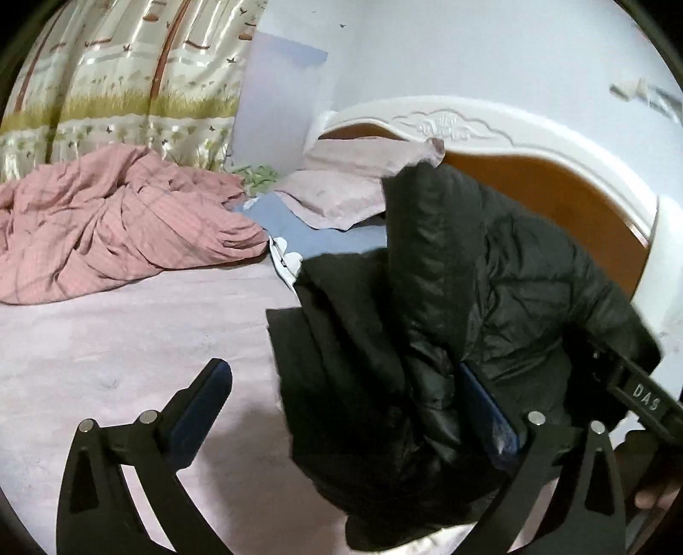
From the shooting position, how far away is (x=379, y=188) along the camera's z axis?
2.082 ft

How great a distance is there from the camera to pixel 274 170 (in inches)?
46.78

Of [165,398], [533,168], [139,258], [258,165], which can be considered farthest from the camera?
[258,165]

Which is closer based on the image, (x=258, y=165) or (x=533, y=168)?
(x=533, y=168)

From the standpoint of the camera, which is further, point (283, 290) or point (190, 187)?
point (190, 187)

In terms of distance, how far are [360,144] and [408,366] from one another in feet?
2.806

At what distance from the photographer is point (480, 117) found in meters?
0.552

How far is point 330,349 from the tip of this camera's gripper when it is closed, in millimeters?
5

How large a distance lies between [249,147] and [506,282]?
1.254 metres

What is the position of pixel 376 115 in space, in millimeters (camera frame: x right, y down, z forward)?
(143, -648, 850)

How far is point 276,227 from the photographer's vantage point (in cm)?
55.8

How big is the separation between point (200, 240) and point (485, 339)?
0.438 meters

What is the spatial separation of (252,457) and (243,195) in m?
0.888

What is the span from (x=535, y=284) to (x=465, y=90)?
2.764 feet

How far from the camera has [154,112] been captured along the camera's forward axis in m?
0.675

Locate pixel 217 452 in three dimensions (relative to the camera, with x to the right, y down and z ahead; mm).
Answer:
(-110, 152, 183)

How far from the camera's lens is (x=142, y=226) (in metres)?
0.357

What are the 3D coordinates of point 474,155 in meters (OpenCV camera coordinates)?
(0.367, -0.349, 0.580)

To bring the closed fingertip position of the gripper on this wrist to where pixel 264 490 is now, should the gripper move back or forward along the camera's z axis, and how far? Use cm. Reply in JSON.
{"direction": "forward", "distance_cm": 3.4}

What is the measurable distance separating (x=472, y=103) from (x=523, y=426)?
84.5cm

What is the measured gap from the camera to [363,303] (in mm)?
130

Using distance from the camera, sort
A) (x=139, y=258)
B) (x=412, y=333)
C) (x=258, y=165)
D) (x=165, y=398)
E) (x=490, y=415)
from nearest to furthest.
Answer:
(x=490, y=415), (x=412, y=333), (x=165, y=398), (x=139, y=258), (x=258, y=165)

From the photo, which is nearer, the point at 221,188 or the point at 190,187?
the point at 190,187

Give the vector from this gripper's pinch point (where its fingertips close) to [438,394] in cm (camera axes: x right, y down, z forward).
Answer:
(4.1, 1.1, -3.4)

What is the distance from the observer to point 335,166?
78.3cm

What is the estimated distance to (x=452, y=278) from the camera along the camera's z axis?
0.108 metres

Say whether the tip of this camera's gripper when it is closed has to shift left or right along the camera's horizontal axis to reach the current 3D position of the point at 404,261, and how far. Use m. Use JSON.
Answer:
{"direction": "right", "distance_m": 0.030}
